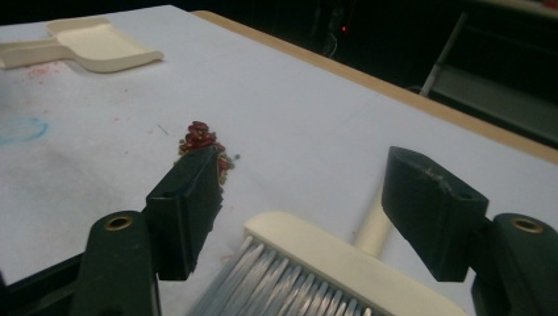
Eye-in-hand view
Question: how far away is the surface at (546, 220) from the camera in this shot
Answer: About 0.3 m.

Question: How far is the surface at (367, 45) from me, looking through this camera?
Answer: About 1.8 m.

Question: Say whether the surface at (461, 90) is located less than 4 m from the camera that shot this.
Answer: Yes.

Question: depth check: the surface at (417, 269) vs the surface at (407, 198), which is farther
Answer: The surface at (417, 269).

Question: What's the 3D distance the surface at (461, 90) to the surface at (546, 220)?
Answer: About 1.5 m.

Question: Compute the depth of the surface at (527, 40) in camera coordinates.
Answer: About 1.2 m.

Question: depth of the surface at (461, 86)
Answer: About 1.5 m.

